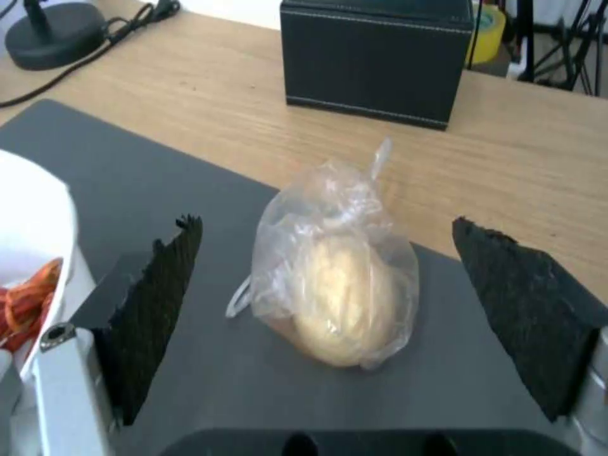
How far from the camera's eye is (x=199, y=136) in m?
0.379

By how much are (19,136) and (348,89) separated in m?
0.422

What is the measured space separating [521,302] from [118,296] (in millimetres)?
110

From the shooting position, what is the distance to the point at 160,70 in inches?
18.60

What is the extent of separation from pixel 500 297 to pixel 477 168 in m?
0.270

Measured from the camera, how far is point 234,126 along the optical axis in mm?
387

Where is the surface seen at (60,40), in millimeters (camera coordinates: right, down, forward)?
(-394, -225, 492)

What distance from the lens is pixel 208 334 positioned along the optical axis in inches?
9.60

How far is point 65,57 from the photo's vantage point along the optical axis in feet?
1.619

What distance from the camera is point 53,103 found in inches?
16.99

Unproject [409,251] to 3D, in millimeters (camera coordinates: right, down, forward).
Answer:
(76, 14, 228)

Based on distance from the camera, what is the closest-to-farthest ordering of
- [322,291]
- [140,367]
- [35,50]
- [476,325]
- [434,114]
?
[140,367], [322,291], [476,325], [434,114], [35,50]

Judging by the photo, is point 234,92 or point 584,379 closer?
point 584,379

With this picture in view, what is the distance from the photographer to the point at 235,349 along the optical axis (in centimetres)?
23.7

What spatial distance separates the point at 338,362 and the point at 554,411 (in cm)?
14.6

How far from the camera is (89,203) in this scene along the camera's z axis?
326 millimetres

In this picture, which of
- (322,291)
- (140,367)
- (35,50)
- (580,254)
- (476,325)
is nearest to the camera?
(140,367)

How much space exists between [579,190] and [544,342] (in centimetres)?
31.1

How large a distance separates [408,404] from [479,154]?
0.763ft

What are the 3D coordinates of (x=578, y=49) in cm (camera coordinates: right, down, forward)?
(138.4, -67.6, 156.4)

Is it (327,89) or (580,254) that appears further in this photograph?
(327,89)

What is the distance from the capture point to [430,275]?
0.262m

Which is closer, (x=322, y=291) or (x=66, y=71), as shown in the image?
(x=322, y=291)
